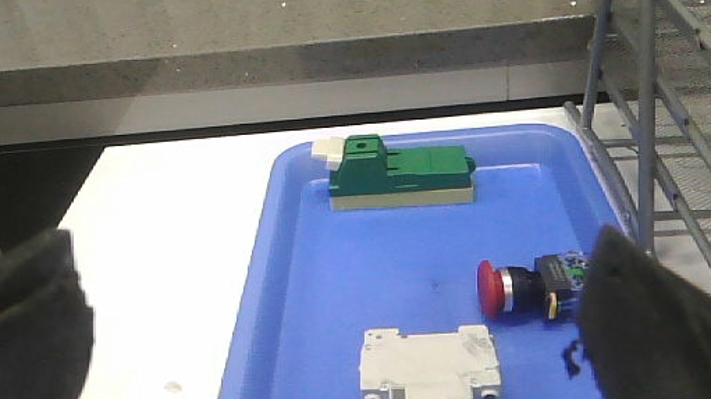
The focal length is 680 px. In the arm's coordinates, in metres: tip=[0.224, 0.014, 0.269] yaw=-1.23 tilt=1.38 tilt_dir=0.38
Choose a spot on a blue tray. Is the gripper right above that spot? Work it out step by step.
Blue tray: at (334, 274)
Spot straight below the gripper: below the image
Gap right in the image ≈ -0.035 m
Gap up in the image ≈ 0.289 m
Image right, in the arm's axes = (cos(yaw), sin(yaw)) = (cos(-1.23), sin(-1.23)) = (0.334, -0.942)
Image up, in the arm's axes = (-sin(yaw), cos(yaw)) = (0.942, 0.334)
Move = gap right × image right + gap up × image up = -0.035 × (0.334, -0.942) + 0.289 × (0.942, 0.334) = (0.261, 0.129) m
New position = tip + move = (0.224, 0.014) + (0.261, 0.129) = (0.485, 0.143) m
Distance to move = √(0.261² + 0.129²) = 0.291 m
Lined up (within 0.02 m)? 0.291 ≥ 0.02, so no
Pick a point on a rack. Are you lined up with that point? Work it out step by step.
Rack: at (690, 35)
Spot straight below the gripper: below the image
Gap right in the image ≈ 0.177 m
Gap up in the image ≈ 0.258 m
Image right, in the arm's axes = (cos(yaw), sin(yaw)) = (cos(-1.23), sin(-1.23)) = (0.334, -0.942)
Image up, in the arm's axes = (-sin(yaw), cos(yaw)) = (0.942, 0.334)
Move = gap right × image right + gap up × image up = 0.177 × (0.334, -0.942) + 0.258 × (0.942, 0.334) = (0.302, -0.081) m
New position = tip + move = (0.224, 0.014) + (0.302, -0.081) = (0.526, -0.067) m
Distance to move = √(0.302² + (-0.081)²) = 0.313 m
Lined up (within 0.02 m)? 0.313 ≥ 0.02, so no
